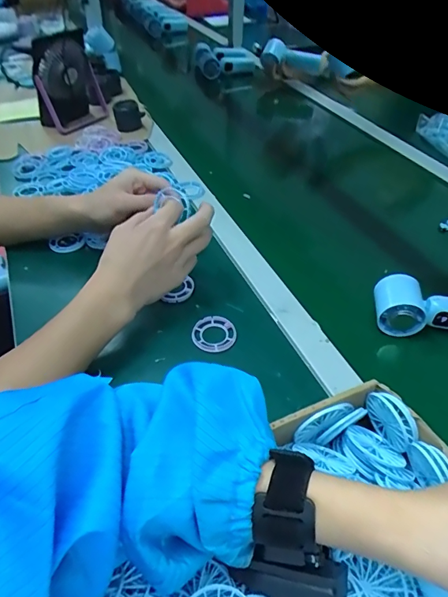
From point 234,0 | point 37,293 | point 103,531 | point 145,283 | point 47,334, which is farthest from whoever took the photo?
point 234,0

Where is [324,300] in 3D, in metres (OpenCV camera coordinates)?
(0.298, 0.006, 1.283)

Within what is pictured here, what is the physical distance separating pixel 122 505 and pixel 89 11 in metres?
1.419

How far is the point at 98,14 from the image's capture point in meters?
1.240

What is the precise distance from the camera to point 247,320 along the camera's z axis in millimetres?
545

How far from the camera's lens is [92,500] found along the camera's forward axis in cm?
23.2

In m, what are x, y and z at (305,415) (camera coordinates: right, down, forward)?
(0.067, 0.096, 0.353)

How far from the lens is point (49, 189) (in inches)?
30.60

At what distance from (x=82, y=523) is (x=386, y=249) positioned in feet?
3.862

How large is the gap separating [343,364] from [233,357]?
0.126 meters

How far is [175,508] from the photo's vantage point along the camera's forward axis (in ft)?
0.778

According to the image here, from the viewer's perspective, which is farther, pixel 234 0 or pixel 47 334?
pixel 234 0

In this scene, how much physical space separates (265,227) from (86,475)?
3.373 ft

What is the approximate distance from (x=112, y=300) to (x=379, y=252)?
0.978m

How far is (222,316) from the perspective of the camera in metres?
0.545

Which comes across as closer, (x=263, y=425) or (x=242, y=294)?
(x=263, y=425)

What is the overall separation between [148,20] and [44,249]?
146.2cm

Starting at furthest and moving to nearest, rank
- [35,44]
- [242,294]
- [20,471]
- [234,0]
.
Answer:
[234,0]
[35,44]
[242,294]
[20,471]

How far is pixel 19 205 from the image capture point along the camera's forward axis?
732 mm

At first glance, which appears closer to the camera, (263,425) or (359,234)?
(263,425)

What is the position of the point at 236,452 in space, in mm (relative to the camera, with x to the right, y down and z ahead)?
(7, 90, 252)

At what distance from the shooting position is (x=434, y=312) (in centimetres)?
50.7

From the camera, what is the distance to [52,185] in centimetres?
77.7
